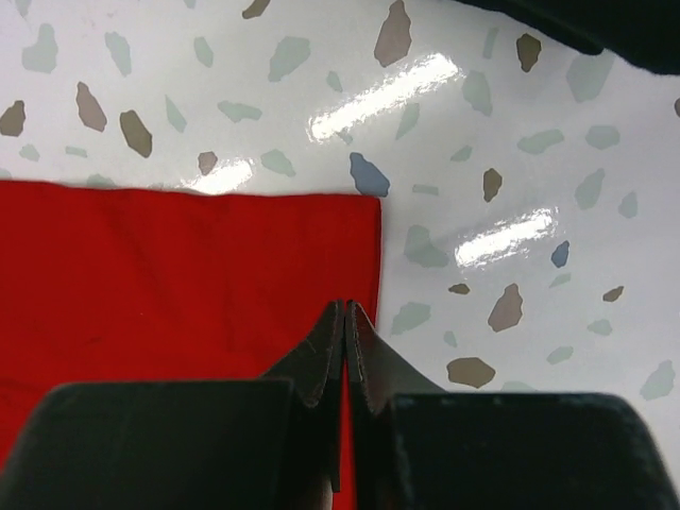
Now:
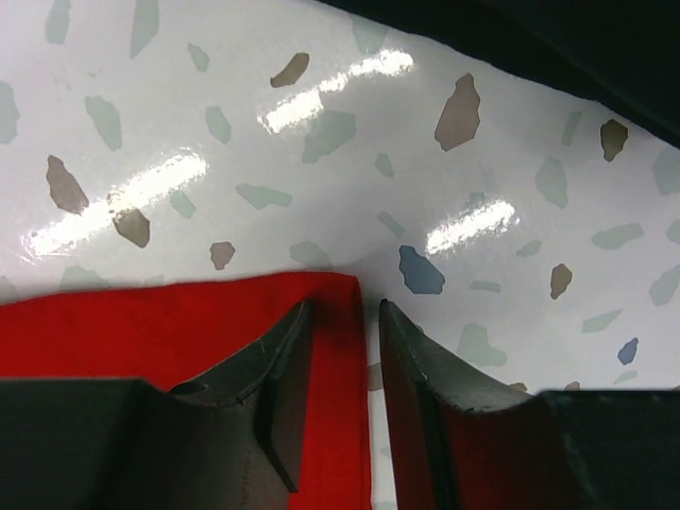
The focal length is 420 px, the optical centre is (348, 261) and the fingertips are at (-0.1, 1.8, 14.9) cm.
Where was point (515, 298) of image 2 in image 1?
[453, 201]
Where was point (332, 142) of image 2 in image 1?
[291, 64]
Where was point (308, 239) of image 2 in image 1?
[275, 148]
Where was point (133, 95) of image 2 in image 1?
[140, 30]
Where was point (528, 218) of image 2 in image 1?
[459, 125]
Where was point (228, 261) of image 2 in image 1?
[212, 169]
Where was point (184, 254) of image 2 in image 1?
[178, 163]
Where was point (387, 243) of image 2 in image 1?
[339, 151]
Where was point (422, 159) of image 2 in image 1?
[365, 75]
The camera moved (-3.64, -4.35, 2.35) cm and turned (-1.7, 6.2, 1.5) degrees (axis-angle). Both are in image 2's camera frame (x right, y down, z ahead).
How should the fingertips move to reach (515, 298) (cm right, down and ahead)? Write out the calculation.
Match in image 1: (453, 201)
Lens distortion: small
Corrected for the turn = (453, 201) rotated by (1.7, -6.2, -1.5) degrees = (404, 187)
Shift in x = 404 − 515 = -111 px
Pixels from centre = 404 − 348 = 56 px
Depth = (focal length × move right − pixels from centre × move ahead) / shift = (420 × (-3.64) − 56 × 2.35) / (-111) = (-1528.8 − 131.6) / (-111) = -1660.4 / (-111) = 15.0 cm
Right of the camera = (x − centre x) × depth / focal length = (515 − 348) × 15.0 / 420 = 6.0 cm
Down from the camera = (y − centre y) × depth / focal length = (298 − 261) × 15.0 / 420 = 1.3 cm
From the fingertips = (right, down, depth) − fingertips = (6.0, 1.3, 15.0) − (-0.1, 1.8, 14.9) = (6.1, -0.5, 0.1) cm
Between the fingers? no
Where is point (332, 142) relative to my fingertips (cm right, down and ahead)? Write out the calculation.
Match in image 1: (291, 64)
Lens distortion: small
Corrected for the turn = (291, 64) rotated by (1.7, -6.2, -1.5) degrees = (237, 46)
Shift in y = 46 − 142 = -96 px
Pixels from centre = 46 − 261 = -215 px
Depth = (focal length × move down − pixels from centre × move ahead) / shift = (420 × (-4.35) − (-215) × 2.35) / (-96) = (-1827 − (-505.25)) / (-96) = -1321.75 / (-96) = 13.8 cm
Right of the camera = (x − centre x) × depth / focal length = (332 − 348) × 13.8 / 420 = -0.5 cm
Down from the camera = (y − centre y) × depth / focal length = (142 − 261) × 13.8 / 420 = -3.9 cm
From the fingertips = (right, down, depth) − fingertips = (-0.5, -3.9, 13.8) − (-0.1, 1.8, 14.9) = (-0.4, -5.7, -1.1) cm
Between the fingers? no
